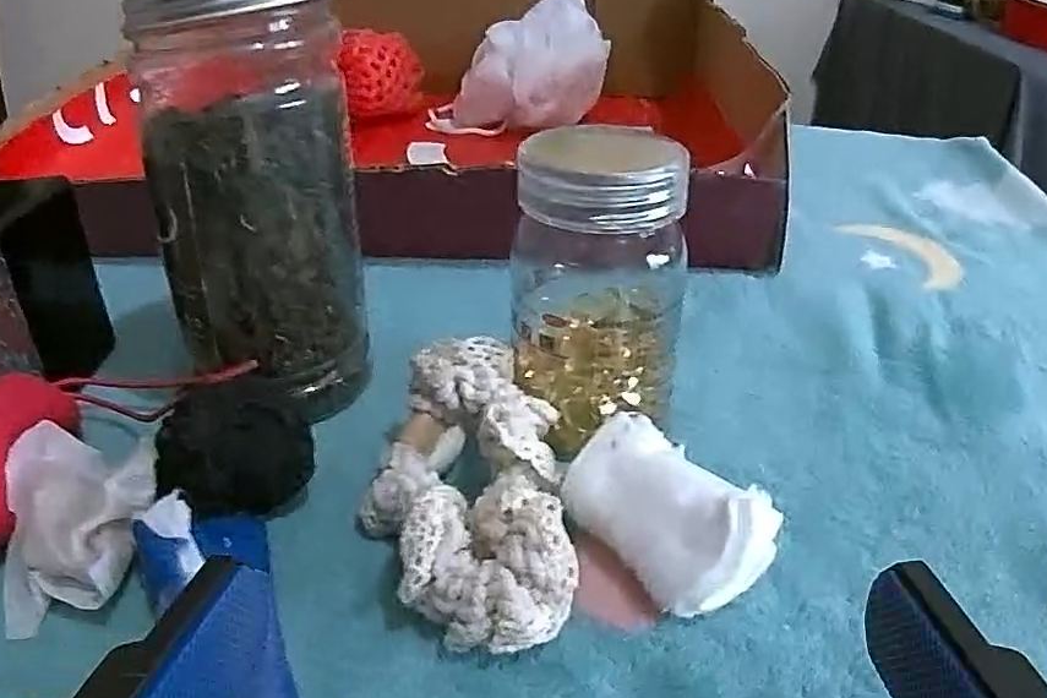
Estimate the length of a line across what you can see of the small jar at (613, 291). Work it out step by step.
Real size ≈ 4.2 cm
Edge pixels: (514, 289), (683, 293)
Size in the image = sqrt((683 - 514)^2 + (293 - 289)^2) = 169 px
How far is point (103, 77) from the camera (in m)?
0.362
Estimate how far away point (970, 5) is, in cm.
100.9
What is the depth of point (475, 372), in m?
0.184
